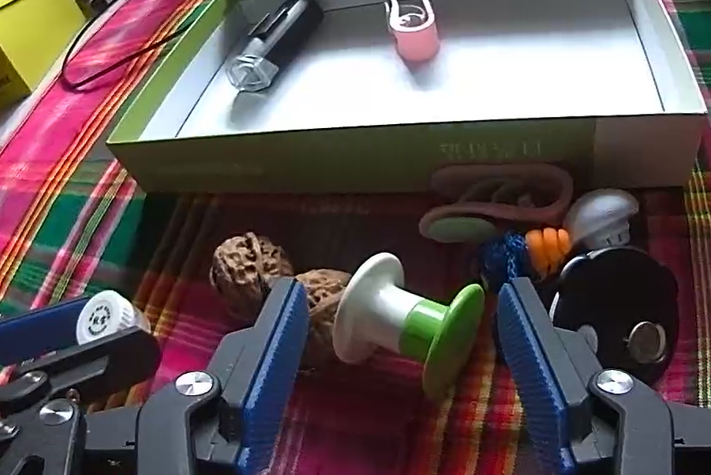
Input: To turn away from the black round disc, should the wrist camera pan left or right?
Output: Left
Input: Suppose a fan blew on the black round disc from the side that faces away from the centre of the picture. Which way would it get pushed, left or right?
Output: Left
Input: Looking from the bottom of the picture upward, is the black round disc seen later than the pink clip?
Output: No
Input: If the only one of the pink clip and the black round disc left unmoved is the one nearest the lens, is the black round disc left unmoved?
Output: Yes
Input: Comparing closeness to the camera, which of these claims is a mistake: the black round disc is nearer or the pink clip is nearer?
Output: The pink clip is nearer
